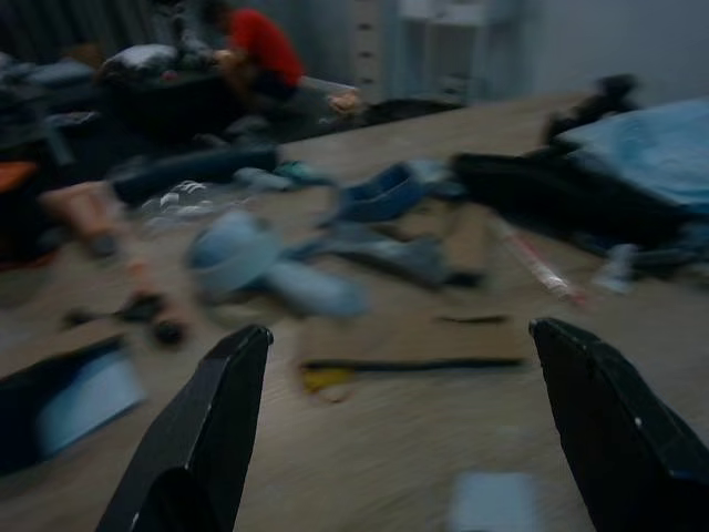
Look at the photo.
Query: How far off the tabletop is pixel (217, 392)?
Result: roughly 16.9 cm
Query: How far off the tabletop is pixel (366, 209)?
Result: roughly 1.8 cm
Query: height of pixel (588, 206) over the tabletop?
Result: roughly 3.3 cm
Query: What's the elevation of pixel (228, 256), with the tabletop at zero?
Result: roughly 3.7 cm
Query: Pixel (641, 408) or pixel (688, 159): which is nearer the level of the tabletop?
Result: pixel (688, 159)
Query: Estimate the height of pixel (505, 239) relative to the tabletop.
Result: roughly 0.0 cm
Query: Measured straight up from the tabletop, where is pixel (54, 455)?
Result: roughly 0.0 cm
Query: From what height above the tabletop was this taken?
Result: roughly 23.1 cm
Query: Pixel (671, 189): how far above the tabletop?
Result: roughly 4.6 cm
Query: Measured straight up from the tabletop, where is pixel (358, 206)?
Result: roughly 2.1 cm
